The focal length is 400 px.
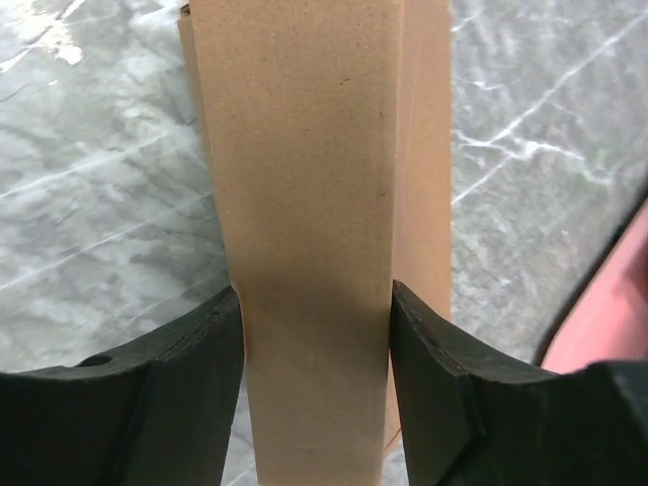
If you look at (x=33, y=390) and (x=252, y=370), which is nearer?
(x=33, y=390)

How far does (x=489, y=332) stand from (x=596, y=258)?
0.17 metres

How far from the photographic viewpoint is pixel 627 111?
356 mm

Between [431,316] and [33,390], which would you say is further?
[431,316]

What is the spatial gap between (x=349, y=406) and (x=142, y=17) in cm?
15.9

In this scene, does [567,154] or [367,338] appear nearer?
[367,338]

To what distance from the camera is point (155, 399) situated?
0.07 meters

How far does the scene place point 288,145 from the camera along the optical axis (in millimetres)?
106

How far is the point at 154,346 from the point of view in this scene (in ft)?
0.28

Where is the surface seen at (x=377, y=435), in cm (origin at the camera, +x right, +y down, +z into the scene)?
(1.7, 7.1, 14.4)

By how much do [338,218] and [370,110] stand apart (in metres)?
0.03

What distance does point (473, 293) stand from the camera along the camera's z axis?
0.976ft

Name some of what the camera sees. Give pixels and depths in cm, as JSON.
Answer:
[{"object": "paper box", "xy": [324, 182], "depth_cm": 10.9}]

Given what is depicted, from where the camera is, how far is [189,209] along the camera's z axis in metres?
0.17

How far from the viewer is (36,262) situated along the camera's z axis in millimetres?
146

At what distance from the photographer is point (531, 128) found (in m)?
0.29

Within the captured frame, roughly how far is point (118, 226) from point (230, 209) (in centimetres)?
7.1

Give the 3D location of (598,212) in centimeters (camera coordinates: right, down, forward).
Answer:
(25.3, -2.7, 37.4)
